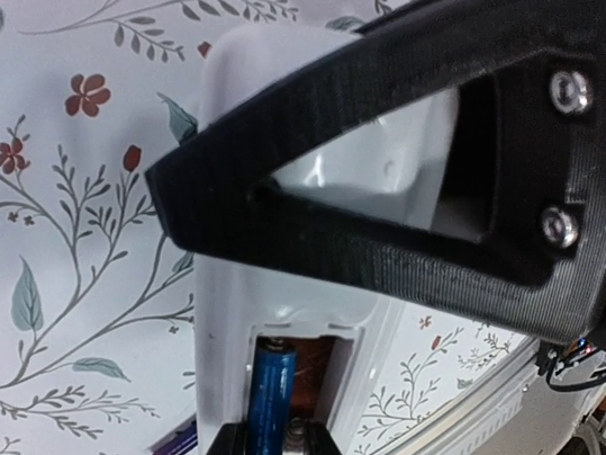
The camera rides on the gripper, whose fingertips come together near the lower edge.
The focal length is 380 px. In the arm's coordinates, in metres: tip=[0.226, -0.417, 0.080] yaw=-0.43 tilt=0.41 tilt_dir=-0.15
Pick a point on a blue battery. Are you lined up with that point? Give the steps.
Blue battery: pixel (273, 365)
Going straight down, the gripper lands at: (273, 441)
Error right in the image ≈ 0.000 m
Error up in the image ≈ 0.025 m
Image right, in the arm's axes = (cos(yaw), sin(yaw)) = (cos(-0.43), sin(-0.43)) = (0.909, -0.417)
Image up, in the arm's axes = (-sin(yaw), cos(yaw)) = (0.417, 0.909)
Move = error right * image right + error up * image up = 0.000 * (0.909, -0.417) + 0.025 * (0.417, 0.909) = (0.010, 0.023) m
New position = tip + move = (0.226, -0.417) + (0.010, 0.023) = (0.236, -0.394) m
Distance to move = sqrt(0.010^2 + 0.023^2) = 0.025 m
Lined up (within 0.02 m)? 0.025 >= 0.02, so no
